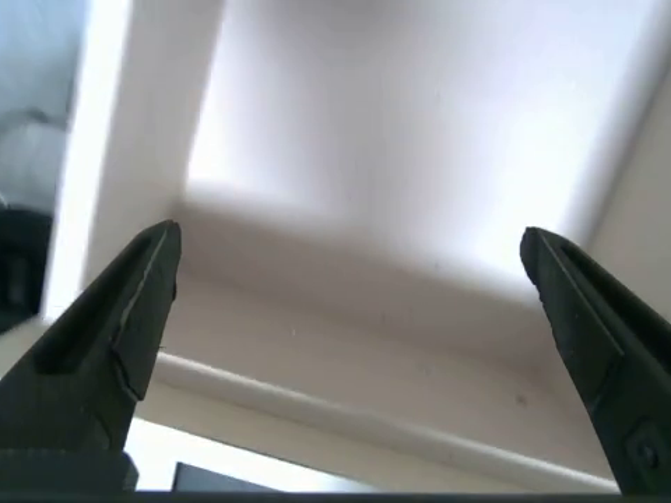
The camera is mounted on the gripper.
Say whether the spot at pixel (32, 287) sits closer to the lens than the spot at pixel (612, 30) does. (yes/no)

no

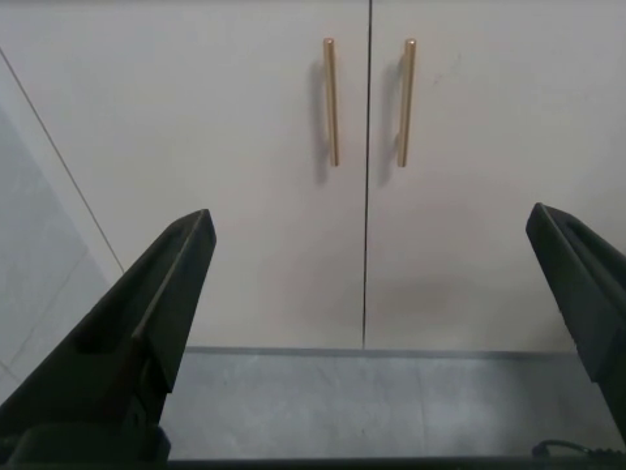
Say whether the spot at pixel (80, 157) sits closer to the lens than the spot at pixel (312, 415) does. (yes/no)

yes

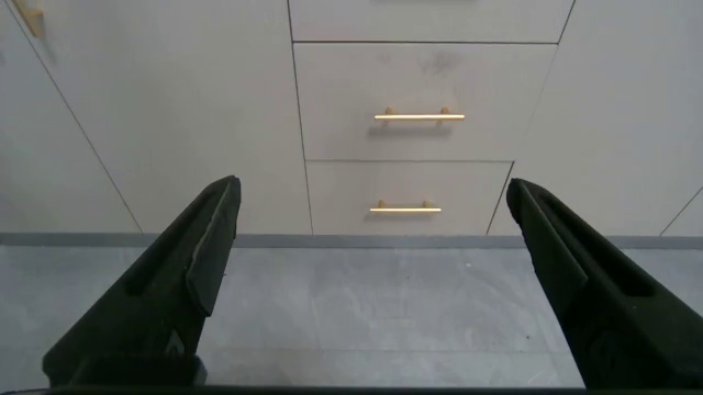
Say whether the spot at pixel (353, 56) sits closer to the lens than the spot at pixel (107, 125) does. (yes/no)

yes

